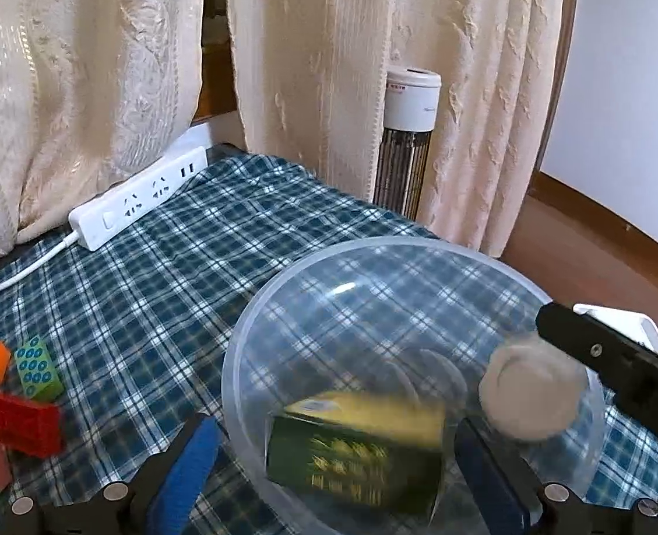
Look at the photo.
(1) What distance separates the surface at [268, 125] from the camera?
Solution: ~20.6 inches
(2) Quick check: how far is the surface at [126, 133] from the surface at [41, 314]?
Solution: ~7.3 inches
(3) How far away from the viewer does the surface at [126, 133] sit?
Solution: ~11.3 inches
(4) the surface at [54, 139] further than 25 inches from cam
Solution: No
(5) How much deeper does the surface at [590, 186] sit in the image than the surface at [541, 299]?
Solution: ~65.5 inches
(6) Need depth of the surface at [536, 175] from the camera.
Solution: ~84.3 inches
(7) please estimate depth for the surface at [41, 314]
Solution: ~9.8 inches
